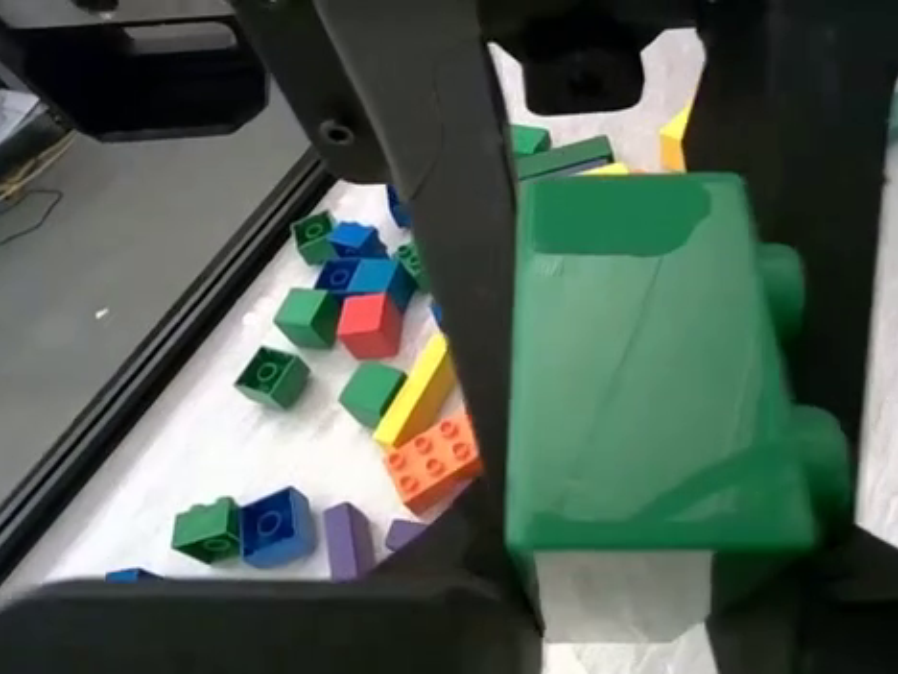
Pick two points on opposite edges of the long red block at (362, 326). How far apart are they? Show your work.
Real size: about 3.8 cm
Edge pixels: (338, 326), (400, 326)
Apparent size = 400 - 338 = 62 px
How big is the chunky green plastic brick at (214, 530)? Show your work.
Real size: about 3.6 cm
Edge pixels: (173, 530), (238, 530)
Apparent size = 238 - 173 = 65 px
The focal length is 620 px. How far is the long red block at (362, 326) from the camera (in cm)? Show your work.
Distance = focal length * real size / apparent size = 620 * 3.8 / 62 = 38.0 cm
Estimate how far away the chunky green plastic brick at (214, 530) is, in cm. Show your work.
Distance = focal length * real size / apparent size = 620 * 3.6 / 65 = 34.3 cm
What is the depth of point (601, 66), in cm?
11.6
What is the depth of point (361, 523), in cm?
33.3
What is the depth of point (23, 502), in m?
0.39
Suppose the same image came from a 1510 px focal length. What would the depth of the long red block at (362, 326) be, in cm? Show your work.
Distance = focal length * real size / apparent size = 1510 * 3.8 / 62 = 92.5 cm
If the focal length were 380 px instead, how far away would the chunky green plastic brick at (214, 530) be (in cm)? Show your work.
Distance = focal length * real size / apparent size = 380 * 3.6 / 65 = 21.0 cm
